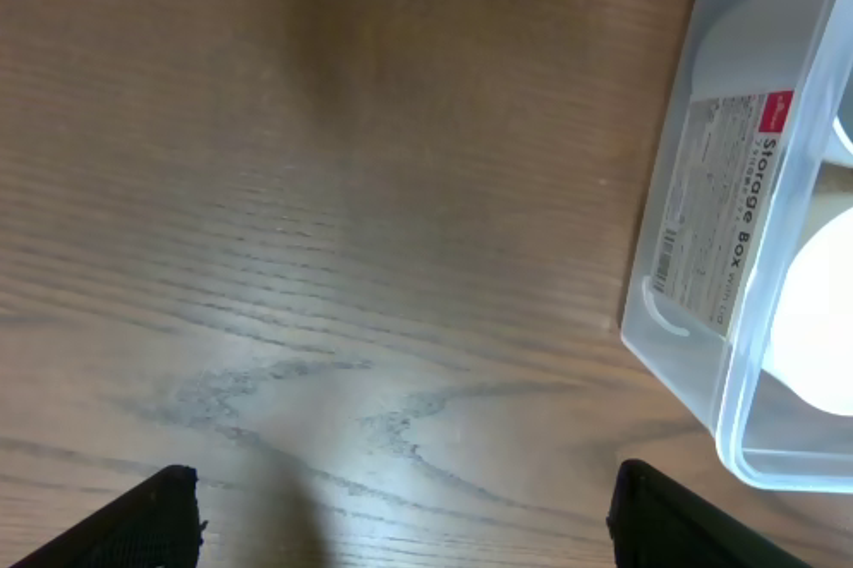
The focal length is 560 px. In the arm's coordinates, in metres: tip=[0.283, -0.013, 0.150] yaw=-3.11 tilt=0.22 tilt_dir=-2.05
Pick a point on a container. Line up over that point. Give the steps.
Container: pixel (773, 43)
Spot straight below the gripper: (353, 274)
Offset right in the picture ~ 0.133 m
Offset up in the picture ~ 0.090 m
Picture right, in the arm's axes = (cos(yaw), sin(yaw)) = (cos(-3.11), sin(-3.11)) = (-1.000, -0.032)
Picture up, in the arm's axes = (-sin(yaw), cos(yaw)) = (0.032, -1.000)
Move = offset right * picture right + offset up * picture up = 0.133 * (-1.000, -0.032) + 0.090 * (0.032, -1.000) = (-0.130, -0.094) m
Goal = tip + move = (0.283, -0.013) + (-0.130, -0.094) = (0.153, -0.107) m
Distance to move = sqrt((-0.130)**2 + (-0.094)**2) = 0.160 m
Already lined up (within 0.02 m)? 0.160 >= 0.02, so no
